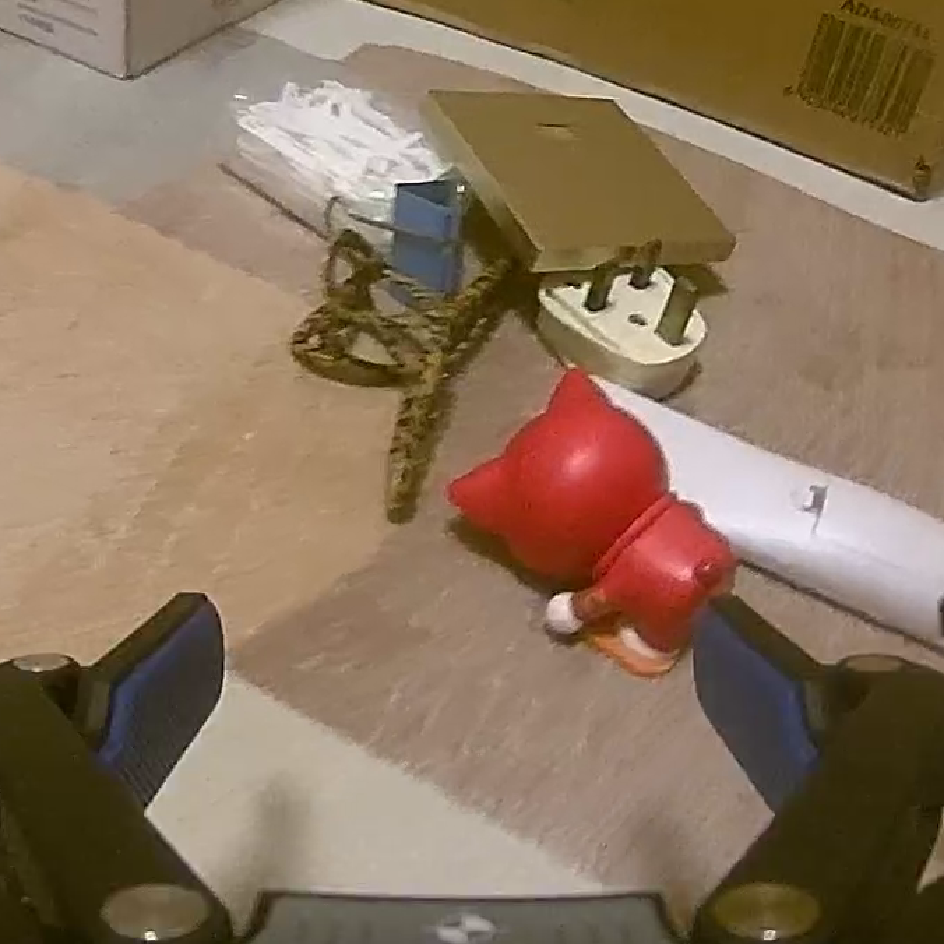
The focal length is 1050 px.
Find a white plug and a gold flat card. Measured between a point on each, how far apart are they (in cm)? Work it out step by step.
White plug: at (624, 321), depth ≈ 32.1 cm
Gold flat card: at (576, 175), depth ≈ 34.7 cm
Offset across the image ≈ 5.2 cm
Depth offset = 34.7 − 32.1 = 2.6 cm
Total distance = √(offset across the image² + depth offset²) = √(5.2² + 2.6²) = 5.8 cm
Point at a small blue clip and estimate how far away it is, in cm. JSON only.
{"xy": [429, 238], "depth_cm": 31.4}
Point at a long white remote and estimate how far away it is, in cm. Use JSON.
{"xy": [841, 545], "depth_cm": 27.3}
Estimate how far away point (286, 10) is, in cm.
47.6
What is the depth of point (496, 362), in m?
0.324
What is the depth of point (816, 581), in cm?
27.4
